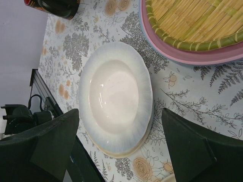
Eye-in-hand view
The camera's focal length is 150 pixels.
the pale blue-rimmed round plate at (114,95) sideways distance from gripper ... left 1.3 cm
TCP to the pale blue-rimmed round plate at (114,95) along tool axis ... 9.6 cm
